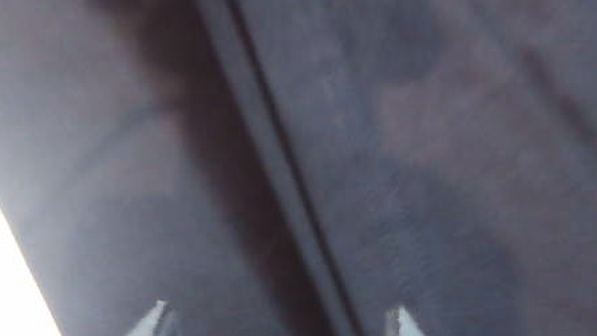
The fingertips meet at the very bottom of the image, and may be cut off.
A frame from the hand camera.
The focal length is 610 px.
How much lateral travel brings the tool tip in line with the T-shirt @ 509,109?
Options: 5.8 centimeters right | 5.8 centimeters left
5.8 centimeters right

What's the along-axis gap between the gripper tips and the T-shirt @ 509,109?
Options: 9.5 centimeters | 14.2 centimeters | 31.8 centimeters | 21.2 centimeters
9.5 centimeters

